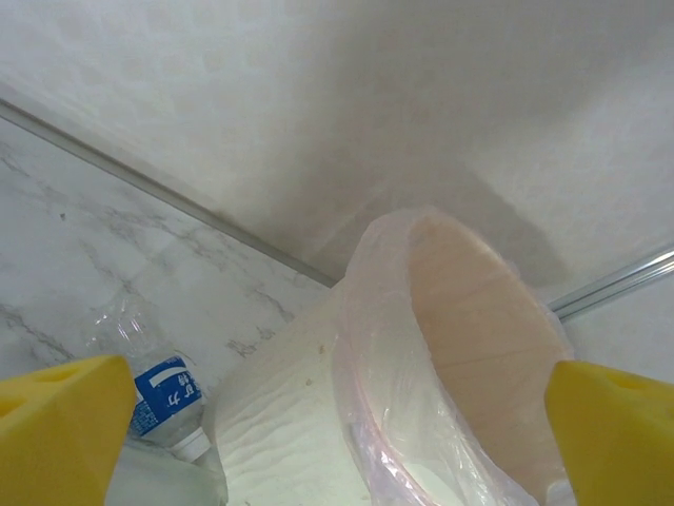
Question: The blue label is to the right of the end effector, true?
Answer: no

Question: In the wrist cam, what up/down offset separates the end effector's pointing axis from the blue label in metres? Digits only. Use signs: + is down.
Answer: +0.209

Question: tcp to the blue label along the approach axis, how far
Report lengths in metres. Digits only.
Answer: 0.181

